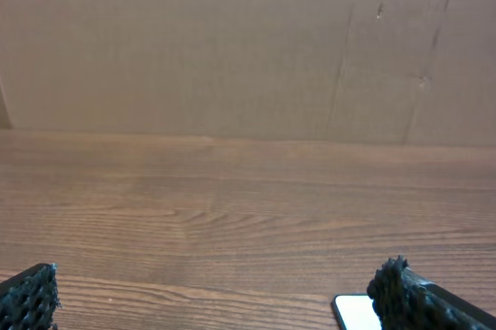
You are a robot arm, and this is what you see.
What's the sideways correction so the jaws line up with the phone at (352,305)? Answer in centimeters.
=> Should be 3.6 cm right.
